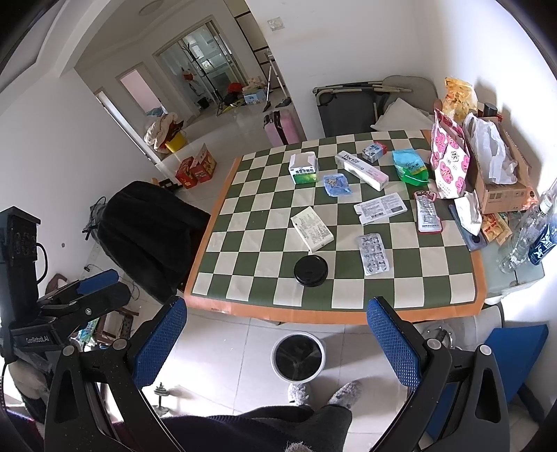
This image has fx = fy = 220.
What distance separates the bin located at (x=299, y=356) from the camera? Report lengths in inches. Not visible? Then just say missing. 40.6 inches.
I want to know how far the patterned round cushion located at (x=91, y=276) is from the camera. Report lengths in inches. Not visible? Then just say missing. missing
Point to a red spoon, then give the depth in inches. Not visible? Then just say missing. missing
